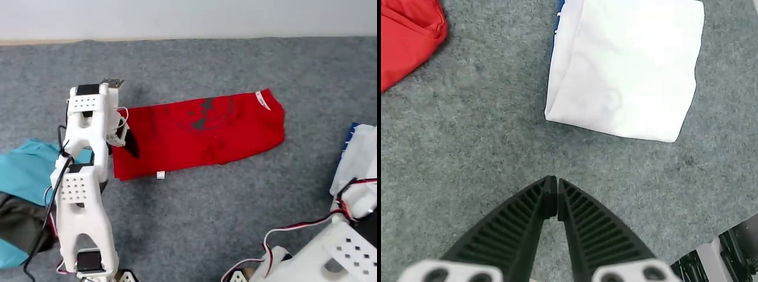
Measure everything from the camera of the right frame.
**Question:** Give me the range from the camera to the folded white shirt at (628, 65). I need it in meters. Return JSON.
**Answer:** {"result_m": 0.267}

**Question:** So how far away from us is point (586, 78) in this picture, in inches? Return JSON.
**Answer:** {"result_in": 10.0}

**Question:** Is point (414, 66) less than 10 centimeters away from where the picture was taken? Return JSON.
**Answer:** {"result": false}

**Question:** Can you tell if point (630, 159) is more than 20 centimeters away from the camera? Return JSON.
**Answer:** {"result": true}

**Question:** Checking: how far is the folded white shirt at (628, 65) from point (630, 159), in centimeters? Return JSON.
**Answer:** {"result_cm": 10.8}

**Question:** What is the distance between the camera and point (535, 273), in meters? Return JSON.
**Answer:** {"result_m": 0.277}

